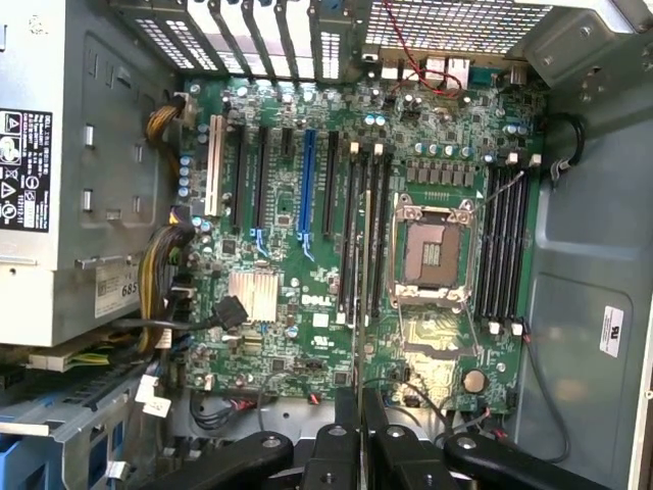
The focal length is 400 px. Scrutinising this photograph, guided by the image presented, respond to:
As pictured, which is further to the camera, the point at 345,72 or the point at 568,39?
the point at 345,72

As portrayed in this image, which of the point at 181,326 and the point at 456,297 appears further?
the point at 456,297

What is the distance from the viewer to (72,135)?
22.3 cm

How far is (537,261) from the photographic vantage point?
0.358 m

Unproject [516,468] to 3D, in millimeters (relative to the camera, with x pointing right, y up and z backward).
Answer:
(40, -46, -84)

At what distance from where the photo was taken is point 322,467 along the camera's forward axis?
83 millimetres

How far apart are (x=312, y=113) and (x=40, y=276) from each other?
0.244m

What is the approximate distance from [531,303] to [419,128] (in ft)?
0.616

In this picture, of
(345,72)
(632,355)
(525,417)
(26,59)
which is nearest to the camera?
(26,59)

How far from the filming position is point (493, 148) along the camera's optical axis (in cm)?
36.0

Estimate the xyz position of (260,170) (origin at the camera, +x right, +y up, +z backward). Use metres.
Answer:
(-0.057, 0.069, -0.354)

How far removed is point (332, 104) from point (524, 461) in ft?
1.072

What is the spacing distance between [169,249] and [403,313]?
209 mm

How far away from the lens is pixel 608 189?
0.902 ft

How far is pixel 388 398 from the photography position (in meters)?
0.373

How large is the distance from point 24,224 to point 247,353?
21.3 cm

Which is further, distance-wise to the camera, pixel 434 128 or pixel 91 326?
pixel 434 128

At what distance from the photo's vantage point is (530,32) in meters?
0.278

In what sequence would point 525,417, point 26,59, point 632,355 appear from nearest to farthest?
point 26,59 < point 632,355 < point 525,417

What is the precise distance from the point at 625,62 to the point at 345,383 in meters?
0.321

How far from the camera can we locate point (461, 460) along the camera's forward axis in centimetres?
8.9

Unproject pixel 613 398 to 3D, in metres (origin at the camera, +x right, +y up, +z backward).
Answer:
(0.182, -0.094, -0.251)

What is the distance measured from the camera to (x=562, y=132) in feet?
1.091
